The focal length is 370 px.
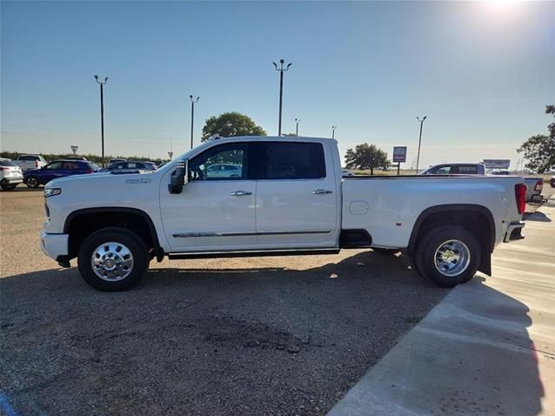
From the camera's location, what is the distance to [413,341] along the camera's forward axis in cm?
344

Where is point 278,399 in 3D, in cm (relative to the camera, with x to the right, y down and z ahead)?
(1, 134, 260)

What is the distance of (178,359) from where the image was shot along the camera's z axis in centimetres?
313

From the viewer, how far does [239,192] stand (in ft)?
15.8

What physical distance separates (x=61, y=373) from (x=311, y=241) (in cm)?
319

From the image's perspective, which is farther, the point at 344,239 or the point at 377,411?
the point at 344,239

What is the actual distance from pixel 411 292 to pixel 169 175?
3.50 meters

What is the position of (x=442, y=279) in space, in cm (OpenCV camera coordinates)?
(224, 98, 506)

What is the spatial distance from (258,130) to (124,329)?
6201 centimetres

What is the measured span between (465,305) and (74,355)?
13.6 ft

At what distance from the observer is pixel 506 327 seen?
12.4ft

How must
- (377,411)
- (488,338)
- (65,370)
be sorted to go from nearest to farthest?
(377,411) → (65,370) → (488,338)

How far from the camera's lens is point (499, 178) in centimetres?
516

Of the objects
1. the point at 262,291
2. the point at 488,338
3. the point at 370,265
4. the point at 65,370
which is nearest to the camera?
the point at 65,370

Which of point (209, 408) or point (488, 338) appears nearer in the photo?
point (209, 408)

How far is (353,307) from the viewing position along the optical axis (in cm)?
434

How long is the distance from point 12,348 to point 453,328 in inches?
162

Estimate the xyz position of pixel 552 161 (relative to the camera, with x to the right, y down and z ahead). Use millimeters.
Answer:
(25952, -4390, 35094)

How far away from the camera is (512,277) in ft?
18.5

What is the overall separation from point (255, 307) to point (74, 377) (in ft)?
6.41

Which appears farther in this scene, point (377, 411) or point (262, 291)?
point (262, 291)

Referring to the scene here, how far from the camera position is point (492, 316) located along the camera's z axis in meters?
4.06

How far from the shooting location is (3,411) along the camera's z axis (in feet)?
8.02
